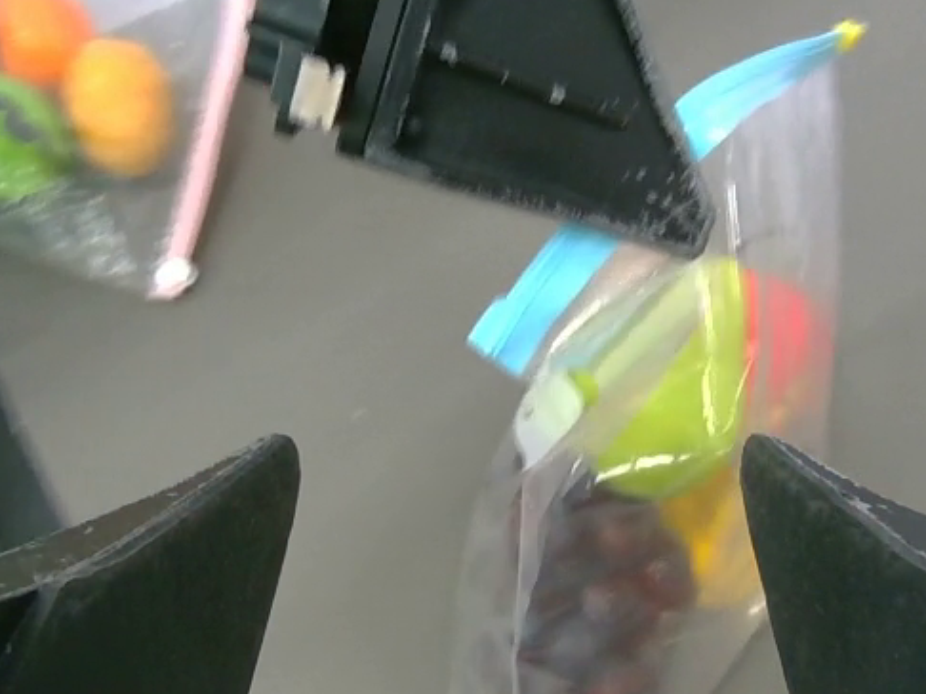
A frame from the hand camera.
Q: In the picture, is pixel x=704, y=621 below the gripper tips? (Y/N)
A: Y
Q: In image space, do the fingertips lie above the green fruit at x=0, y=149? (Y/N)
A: N
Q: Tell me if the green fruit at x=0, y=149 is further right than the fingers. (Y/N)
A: N
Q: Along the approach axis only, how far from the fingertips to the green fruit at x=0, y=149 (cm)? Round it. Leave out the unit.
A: 27
